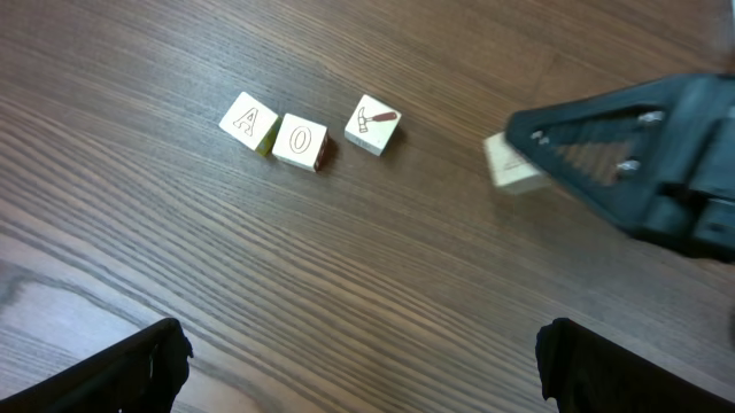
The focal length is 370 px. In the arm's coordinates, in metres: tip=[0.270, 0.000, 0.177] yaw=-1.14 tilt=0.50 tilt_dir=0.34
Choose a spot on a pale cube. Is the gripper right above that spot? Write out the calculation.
Pale cube: pixel (376, 118)
Spot straight below the gripper: (353, 261)
Offset right in the picture ≈ 0.014 m
Offset up in the picture ≈ 0.102 m
Picture right, in the arm's axes = (cos(yaw), sin(yaw)) = (cos(-1.14), sin(-1.14)) = (0.418, -0.909)
Picture up, in the arm's axes = (-sin(yaw), cos(yaw)) = (0.909, 0.418)
Move = offset right × picture right + offset up × picture up = 0.014 × (0.418, -0.909) + 0.102 × (0.909, 0.418) = (0.099, 0.030) m
Target = tip + move = (0.270, 0.000) + (0.099, 0.030) = (0.369, 0.030) m
Length of the move = √(0.099² + 0.030²) = 0.103 m
Lined up (within 0.02 m)? 0.103 ≥ 0.02, so no
